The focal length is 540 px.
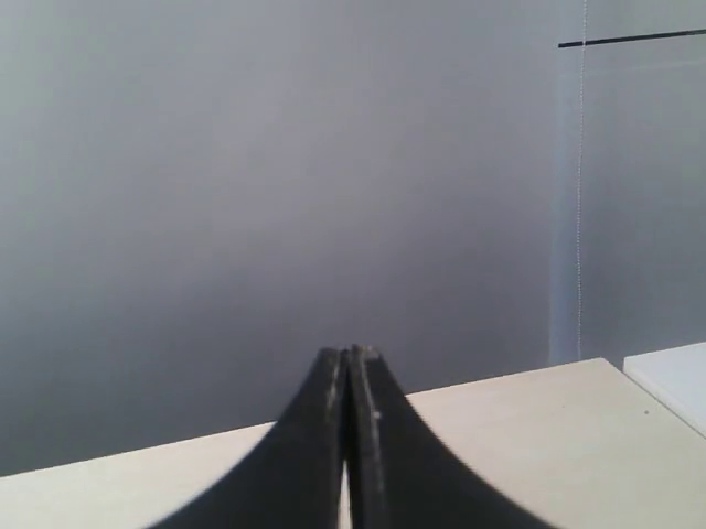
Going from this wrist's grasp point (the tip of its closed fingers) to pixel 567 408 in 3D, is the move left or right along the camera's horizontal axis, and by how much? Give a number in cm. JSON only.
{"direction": "right", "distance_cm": 25.3}

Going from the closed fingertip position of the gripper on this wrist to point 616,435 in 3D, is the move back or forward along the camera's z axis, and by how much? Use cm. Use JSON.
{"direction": "forward", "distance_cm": 46.9}

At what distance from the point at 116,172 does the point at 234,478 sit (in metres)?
0.829

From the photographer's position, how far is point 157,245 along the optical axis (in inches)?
33.73

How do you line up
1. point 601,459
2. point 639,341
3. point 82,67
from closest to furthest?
point 601,459
point 82,67
point 639,341

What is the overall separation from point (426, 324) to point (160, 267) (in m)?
0.454

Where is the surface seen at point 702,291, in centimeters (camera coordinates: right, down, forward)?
(60.9, 8.9, 95.5)

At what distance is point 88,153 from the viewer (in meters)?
0.803

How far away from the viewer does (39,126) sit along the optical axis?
2.569 feet

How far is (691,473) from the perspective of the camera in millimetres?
527

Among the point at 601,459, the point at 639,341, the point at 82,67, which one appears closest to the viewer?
the point at 601,459

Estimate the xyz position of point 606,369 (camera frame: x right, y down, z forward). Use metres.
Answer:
(0.329, 0.168, 0.710)

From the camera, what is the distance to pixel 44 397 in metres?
0.909

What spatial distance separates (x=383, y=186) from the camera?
867mm

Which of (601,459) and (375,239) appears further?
(375,239)

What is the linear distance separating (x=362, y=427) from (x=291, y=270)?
2.668 ft

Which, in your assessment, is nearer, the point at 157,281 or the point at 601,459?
the point at 601,459

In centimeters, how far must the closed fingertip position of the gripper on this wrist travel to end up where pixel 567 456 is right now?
53.3

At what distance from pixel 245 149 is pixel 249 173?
0.037 meters

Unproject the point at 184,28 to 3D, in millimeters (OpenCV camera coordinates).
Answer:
(-233, -296, 764)

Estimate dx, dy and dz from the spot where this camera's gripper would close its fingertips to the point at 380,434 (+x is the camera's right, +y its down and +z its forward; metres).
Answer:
(0.005, -0.003, -0.039)

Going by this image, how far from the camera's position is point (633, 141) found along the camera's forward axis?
0.863 meters

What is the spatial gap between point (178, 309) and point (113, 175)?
23.4 cm

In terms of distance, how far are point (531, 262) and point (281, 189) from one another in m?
0.439

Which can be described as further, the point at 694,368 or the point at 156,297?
the point at 156,297

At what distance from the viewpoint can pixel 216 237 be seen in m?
0.863

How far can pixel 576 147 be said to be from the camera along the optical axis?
0.862 m
